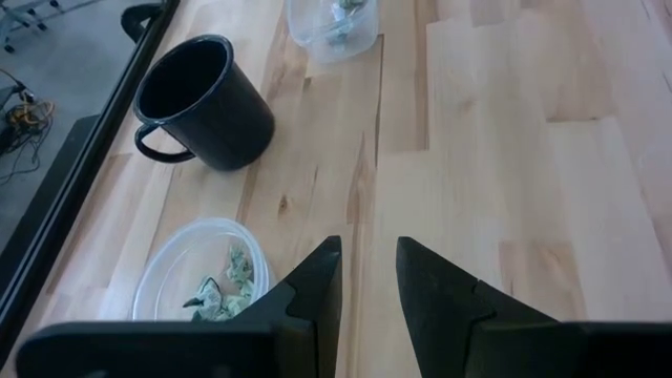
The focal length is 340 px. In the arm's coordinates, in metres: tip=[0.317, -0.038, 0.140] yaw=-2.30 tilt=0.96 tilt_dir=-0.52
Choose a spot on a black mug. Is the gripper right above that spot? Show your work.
Black mug: at (190, 78)
Where the gripper would land: (415, 333)
Error right in the image ≈ -0.182 m
Error up in the image ≈ 0.231 m
Image right, in the arm's axes = (cos(yaw), sin(yaw)) = (cos(-2.30), sin(-2.30)) = (-0.666, -0.746)
Image up, in the arm's axes = (-sin(yaw), cos(yaw)) = (0.746, -0.666)
Move = error right · image right + error up · image up = -0.182 · (-0.666, -0.746) + 0.231 · (0.746, -0.666) = (0.294, -0.018) m
Goal = tip + move = (0.317, -0.038) + (0.294, -0.018) = (0.611, -0.056) m
Distance to move = √(0.294² + (-0.018)²) = 0.295 m
Lined up (within 0.02 m)? 0.295 ≥ 0.02, so no
